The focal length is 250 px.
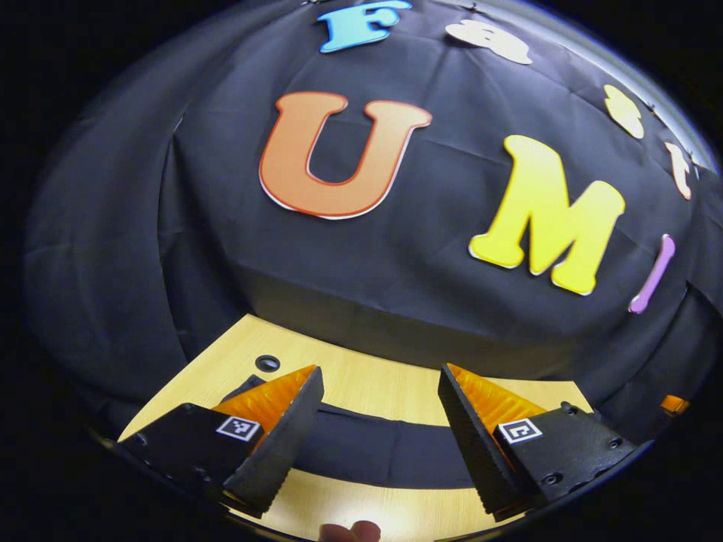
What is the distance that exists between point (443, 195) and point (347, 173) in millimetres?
176

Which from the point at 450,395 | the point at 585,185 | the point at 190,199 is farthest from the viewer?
the point at 190,199

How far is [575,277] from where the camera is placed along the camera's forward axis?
1.193 feet

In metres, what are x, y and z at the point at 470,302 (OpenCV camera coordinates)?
(0.211, 0.069, 0.431)

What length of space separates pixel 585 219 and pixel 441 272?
0.344 meters

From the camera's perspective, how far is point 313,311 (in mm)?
522

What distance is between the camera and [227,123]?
1.237ft

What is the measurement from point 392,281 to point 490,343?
0.913 feet

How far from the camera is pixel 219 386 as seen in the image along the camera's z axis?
357 millimetres

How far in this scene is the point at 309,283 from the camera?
48.2 cm

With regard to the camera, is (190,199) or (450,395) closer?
(450,395)

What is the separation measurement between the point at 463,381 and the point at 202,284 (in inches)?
26.32

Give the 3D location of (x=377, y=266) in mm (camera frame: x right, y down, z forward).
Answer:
(30, -10, 444)

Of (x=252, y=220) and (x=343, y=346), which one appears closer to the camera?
(x=252, y=220)

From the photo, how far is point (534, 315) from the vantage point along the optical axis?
0.412m

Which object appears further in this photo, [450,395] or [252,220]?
[252,220]

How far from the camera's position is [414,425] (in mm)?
367

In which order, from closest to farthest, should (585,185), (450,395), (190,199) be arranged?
(450,395) → (585,185) → (190,199)

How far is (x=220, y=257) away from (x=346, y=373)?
423 millimetres

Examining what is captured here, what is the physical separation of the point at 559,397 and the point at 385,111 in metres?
0.922

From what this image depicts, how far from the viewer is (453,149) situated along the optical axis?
34.7 cm

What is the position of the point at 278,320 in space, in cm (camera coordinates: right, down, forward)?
(-21.5, 14.1, 58.0)

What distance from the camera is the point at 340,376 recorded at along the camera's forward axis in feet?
1.598
